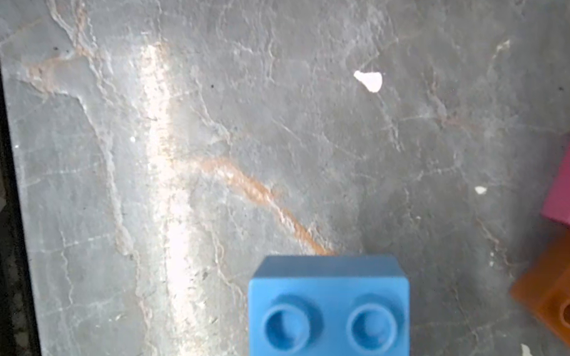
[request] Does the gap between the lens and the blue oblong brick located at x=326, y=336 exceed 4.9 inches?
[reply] No
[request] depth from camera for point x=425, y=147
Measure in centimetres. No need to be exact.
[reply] Roughly 15 centimetres from the viewpoint.
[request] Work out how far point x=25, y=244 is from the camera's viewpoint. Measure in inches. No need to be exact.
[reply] It's about 7 inches away.
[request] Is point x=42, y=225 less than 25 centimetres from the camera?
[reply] Yes
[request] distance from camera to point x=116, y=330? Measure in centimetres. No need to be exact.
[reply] 17 centimetres, roughly.
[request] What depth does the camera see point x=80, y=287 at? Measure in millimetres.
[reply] I'd estimate 169 millimetres.
